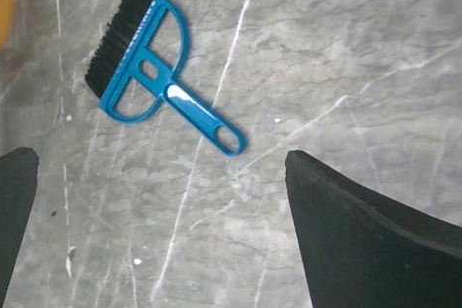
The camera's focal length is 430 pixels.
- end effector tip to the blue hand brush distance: 218 millimetres
